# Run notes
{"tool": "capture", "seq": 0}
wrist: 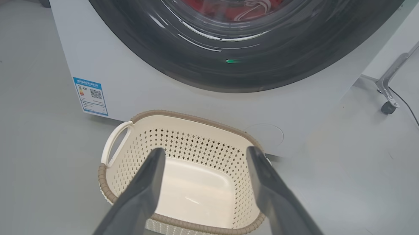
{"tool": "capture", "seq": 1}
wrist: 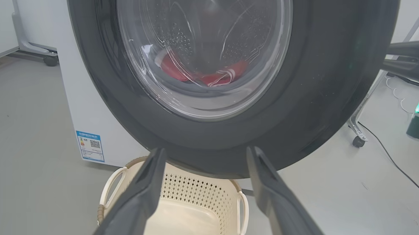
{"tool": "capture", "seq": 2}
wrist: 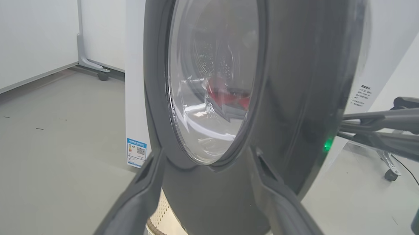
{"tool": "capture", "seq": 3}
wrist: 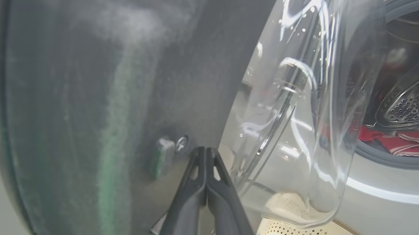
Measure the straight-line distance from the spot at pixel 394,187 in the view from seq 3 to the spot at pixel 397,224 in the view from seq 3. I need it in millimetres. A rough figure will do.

108

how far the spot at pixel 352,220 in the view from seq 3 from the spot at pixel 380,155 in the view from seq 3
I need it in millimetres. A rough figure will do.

186

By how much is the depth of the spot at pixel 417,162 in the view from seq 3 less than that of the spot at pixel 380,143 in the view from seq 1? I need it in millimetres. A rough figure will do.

762

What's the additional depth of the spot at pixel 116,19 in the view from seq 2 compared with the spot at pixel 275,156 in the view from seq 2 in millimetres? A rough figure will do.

958

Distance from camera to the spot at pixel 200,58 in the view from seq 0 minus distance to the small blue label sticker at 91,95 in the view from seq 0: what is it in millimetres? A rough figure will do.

-137

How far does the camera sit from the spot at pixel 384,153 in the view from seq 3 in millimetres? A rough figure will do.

447

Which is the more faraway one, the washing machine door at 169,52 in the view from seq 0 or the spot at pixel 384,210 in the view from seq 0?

spot at pixel 384,210 in the view from seq 0

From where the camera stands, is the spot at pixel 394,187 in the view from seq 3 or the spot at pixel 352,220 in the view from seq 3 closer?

spot at pixel 394,187 in the view from seq 3

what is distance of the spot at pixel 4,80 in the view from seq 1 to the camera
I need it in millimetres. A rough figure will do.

872

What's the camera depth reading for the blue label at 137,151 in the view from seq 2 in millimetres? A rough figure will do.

655

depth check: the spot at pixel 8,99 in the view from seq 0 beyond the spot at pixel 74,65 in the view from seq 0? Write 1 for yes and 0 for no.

1

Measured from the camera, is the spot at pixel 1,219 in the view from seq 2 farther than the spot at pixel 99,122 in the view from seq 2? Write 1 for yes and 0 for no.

0

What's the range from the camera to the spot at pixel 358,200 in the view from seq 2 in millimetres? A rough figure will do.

842

